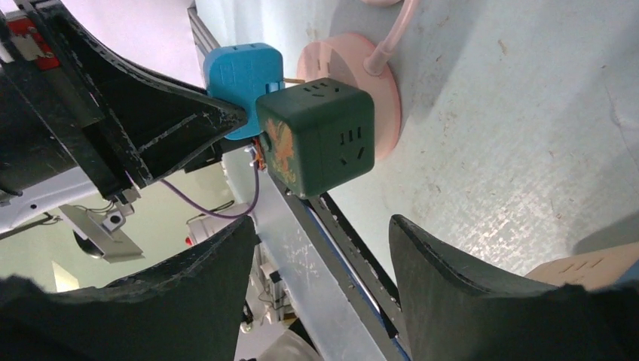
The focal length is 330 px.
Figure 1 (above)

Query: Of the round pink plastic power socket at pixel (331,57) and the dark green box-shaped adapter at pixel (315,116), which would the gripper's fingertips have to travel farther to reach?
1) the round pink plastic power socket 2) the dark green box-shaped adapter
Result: 1
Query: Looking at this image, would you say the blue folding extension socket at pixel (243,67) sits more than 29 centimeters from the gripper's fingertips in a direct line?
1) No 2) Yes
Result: 1
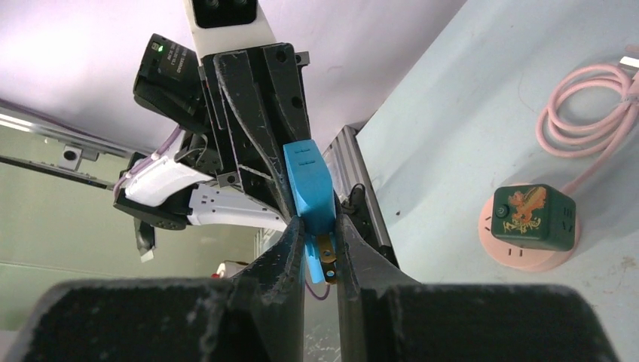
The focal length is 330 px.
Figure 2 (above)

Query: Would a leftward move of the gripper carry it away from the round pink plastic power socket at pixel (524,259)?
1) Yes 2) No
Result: 1
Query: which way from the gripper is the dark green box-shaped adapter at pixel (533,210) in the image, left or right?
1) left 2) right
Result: 2
